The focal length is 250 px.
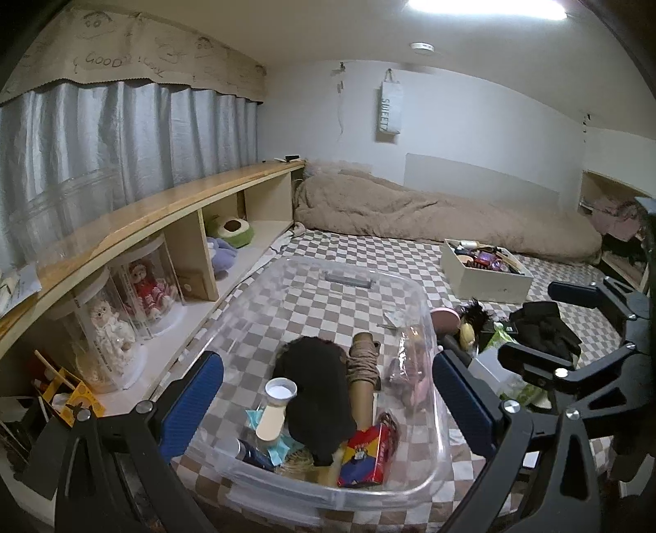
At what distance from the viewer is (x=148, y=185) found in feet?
2.007

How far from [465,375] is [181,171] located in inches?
40.07

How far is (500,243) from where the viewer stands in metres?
1.036

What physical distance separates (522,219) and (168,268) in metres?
1.551

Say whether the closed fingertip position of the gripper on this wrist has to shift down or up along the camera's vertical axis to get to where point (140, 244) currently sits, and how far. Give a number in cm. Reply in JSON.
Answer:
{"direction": "up", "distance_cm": 11.1}

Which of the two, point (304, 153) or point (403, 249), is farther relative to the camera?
point (304, 153)

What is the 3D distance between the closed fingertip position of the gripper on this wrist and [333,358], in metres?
0.309

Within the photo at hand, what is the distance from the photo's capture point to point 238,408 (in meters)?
0.387

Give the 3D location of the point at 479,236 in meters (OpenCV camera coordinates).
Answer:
(0.762, -0.223, 1.063)

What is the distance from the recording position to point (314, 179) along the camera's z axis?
1185 millimetres

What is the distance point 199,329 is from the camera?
1.790 ft

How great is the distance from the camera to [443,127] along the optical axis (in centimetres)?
111.7

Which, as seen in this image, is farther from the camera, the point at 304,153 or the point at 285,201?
the point at 304,153

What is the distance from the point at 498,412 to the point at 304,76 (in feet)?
5.294

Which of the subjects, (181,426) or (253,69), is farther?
(253,69)

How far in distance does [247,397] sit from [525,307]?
658 mm

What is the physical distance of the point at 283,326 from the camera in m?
0.603

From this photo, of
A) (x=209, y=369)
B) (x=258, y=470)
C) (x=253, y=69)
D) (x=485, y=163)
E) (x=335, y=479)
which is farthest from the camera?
(x=485, y=163)

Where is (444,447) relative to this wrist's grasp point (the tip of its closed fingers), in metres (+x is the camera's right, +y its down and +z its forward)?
(0.104, 0.108, 0.036)

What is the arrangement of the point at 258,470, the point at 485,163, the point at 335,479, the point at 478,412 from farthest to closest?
the point at 485,163 → the point at 335,479 → the point at 258,470 → the point at 478,412

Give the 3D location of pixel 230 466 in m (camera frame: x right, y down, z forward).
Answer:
(-0.074, 0.145, 0.150)

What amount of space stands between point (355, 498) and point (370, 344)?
13.25 inches

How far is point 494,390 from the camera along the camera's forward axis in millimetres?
358

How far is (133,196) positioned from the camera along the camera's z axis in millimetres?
561

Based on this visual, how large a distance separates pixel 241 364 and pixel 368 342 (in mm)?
261

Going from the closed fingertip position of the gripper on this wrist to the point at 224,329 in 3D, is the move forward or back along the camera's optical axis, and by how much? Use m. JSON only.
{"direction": "forward", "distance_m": 0.152}

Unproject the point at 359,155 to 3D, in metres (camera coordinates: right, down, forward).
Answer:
(0.197, -0.716, 1.293)
